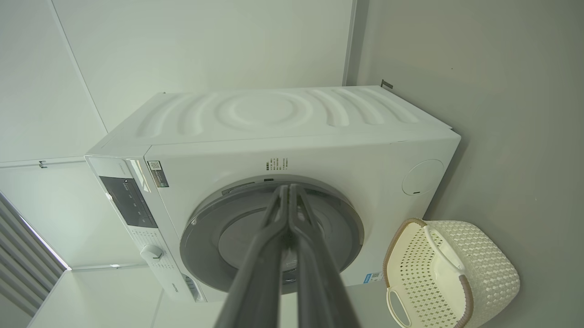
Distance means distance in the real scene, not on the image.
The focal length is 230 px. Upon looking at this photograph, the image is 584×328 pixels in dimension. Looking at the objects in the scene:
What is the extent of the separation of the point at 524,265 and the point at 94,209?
1.67 meters

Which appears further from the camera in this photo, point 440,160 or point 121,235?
point 121,235

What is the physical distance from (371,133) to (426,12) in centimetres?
42.0

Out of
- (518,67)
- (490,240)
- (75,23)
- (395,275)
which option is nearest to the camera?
(518,67)

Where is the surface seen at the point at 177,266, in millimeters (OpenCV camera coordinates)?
(-310, 283, 613)

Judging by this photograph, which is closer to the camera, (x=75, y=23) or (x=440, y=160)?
(x=440, y=160)

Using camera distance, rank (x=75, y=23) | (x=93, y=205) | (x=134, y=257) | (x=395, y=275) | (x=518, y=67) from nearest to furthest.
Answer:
(x=518, y=67) < (x=395, y=275) < (x=75, y=23) < (x=93, y=205) < (x=134, y=257)

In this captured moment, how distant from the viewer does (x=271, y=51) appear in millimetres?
933

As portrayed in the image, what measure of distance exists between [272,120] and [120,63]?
29.76 inches

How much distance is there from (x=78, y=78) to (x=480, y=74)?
4.315 feet

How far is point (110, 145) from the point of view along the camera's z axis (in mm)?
453

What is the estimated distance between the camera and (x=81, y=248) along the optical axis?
4.265ft

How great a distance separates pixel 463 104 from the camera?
524mm

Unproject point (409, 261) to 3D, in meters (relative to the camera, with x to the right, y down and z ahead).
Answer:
(0.340, 0.284, 0.644)

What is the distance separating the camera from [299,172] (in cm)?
48.5

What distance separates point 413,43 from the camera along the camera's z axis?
0.69 m

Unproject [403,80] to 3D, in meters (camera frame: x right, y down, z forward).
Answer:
(0.372, -0.275, 0.750)

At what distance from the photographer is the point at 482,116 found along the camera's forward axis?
18.83 inches

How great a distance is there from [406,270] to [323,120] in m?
0.50

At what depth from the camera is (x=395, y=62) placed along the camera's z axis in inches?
31.01

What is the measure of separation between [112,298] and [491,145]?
185.6 cm

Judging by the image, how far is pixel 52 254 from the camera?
129.9 cm

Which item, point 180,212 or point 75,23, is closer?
point 180,212
